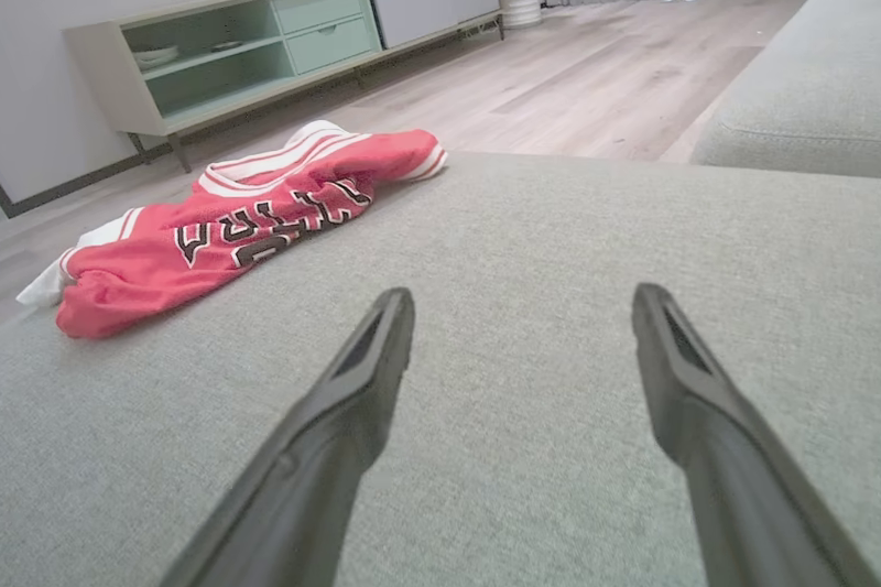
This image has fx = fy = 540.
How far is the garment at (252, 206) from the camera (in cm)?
38.7
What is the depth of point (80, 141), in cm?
191.2
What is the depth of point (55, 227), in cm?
163.9
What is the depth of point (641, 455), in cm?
19.5
